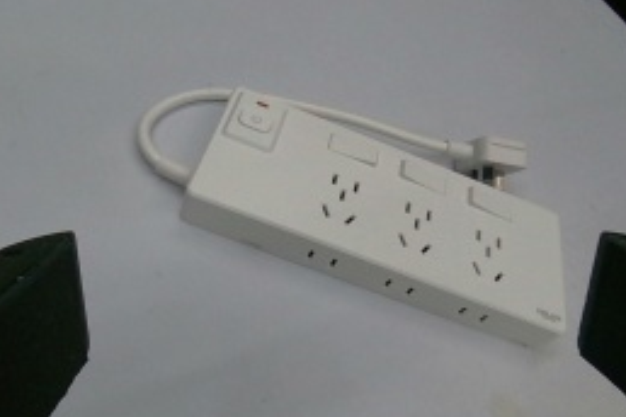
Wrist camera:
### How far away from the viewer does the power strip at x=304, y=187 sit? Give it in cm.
roughly 27.9 centimeters

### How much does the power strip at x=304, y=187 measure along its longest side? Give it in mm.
roughly 207 millimeters

